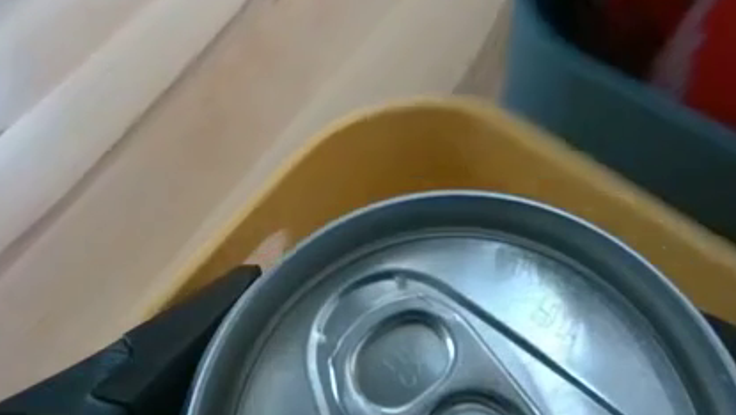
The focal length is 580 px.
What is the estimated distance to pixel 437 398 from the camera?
0.063 metres

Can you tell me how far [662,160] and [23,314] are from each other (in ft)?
0.650

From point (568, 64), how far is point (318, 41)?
0.127 meters

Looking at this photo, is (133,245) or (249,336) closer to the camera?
(249,336)

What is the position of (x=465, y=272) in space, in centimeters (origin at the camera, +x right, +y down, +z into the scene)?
(1.2, 0.8, 7.2)

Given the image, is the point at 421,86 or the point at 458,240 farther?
the point at 421,86

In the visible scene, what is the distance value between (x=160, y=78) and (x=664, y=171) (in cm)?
18.4

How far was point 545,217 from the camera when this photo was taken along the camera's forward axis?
0.244 feet

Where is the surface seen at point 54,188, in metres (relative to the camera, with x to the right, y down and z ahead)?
(-0.114, -0.007, 0.208)

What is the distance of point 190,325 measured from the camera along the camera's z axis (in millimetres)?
80

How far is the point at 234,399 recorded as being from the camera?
0.213ft

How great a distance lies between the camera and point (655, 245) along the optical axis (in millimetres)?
125

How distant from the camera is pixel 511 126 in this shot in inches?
5.06

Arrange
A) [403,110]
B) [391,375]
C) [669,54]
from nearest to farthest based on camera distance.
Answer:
[391,375]
[403,110]
[669,54]

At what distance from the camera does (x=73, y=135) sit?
217mm

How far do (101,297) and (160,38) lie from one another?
0.111 meters

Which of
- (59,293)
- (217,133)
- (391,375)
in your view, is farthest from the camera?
(217,133)

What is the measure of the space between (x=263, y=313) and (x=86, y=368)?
0.070ft

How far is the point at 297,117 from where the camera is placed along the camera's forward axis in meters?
0.223

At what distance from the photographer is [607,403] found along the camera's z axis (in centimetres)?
6.3

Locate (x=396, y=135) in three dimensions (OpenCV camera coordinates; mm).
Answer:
(7, -17, 136)

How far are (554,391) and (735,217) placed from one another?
4.54 inches

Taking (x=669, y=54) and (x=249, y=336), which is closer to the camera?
(x=249, y=336)
